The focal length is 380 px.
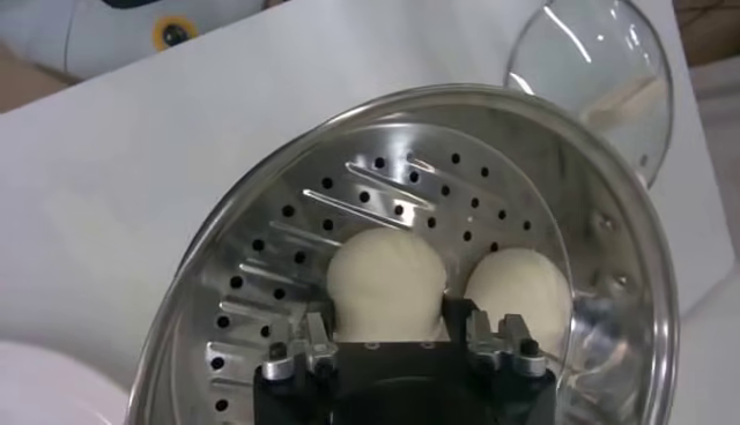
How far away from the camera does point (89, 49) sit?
0.71m

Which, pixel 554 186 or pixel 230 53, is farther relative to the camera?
pixel 230 53

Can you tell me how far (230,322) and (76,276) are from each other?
18.9cm

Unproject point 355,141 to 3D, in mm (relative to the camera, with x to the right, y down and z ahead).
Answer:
(-10, -46, 224)

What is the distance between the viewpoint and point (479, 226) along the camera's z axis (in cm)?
26.4

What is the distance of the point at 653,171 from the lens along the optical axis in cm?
52.7

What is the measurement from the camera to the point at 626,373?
0.823ft

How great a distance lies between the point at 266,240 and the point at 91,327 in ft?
0.70

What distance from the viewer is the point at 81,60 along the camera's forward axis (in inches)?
28.22

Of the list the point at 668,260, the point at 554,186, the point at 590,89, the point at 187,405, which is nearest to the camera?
the point at 187,405

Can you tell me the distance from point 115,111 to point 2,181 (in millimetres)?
94

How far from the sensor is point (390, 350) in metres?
0.16

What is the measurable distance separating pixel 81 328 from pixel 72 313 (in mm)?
14

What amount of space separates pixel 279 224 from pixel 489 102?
0.422ft

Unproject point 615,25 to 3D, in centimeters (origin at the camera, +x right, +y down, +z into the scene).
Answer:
(31.3, -24.9, 48.6)

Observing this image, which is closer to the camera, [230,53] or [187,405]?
[187,405]

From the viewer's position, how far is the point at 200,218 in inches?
13.16

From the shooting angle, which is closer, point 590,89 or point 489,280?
point 489,280

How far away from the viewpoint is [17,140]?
0.939 feet

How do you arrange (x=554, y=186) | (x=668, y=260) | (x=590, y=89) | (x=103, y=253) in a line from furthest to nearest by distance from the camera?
(x=590, y=89), (x=103, y=253), (x=554, y=186), (x=668, y=260)

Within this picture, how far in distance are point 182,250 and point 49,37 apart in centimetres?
67.5

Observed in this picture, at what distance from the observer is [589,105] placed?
47.3 centimetres

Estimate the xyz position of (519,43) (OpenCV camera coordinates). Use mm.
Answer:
(169, -203, 437)
